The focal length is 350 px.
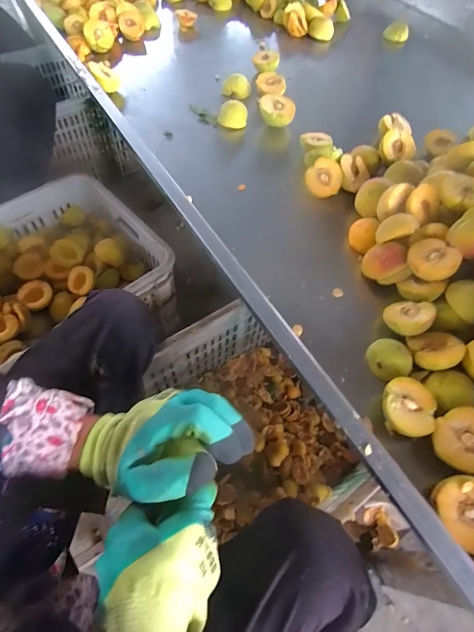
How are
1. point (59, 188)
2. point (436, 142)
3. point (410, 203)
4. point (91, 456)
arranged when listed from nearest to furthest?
point (91, 456) → point (410, 203) → point (436, 142) → point (59, 188)

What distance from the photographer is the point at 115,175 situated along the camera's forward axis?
1.208 metres

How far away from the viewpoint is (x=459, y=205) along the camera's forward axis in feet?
1.597

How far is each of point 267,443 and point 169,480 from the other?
39.5cm

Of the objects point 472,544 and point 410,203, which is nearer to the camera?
point 472,544

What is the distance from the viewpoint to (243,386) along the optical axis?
742 millimetres

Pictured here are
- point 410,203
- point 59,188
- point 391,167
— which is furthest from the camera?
point 59,188

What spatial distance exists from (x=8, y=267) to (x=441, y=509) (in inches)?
33.59

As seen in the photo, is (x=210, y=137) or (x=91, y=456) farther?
(x=210, y=137)

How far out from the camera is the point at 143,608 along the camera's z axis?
0.216 metres

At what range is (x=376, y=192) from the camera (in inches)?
21.57

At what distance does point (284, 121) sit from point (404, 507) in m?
0.671

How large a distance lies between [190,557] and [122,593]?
0.153ft

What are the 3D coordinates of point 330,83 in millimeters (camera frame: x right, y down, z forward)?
(247, -617, 928)

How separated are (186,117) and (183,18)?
471 mm

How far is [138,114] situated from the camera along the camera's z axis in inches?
29.62

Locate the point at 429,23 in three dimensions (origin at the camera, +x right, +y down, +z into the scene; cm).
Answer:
(56.8, -86.3, 103.4)

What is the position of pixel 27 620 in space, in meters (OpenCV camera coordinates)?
(-0.157, 0.229, 0.263)

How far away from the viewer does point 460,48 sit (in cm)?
102.9

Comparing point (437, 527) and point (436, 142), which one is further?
point (436, 142)

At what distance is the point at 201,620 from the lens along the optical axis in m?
0.241

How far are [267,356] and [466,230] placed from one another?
0.496 metres

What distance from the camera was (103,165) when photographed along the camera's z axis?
3.881 feet
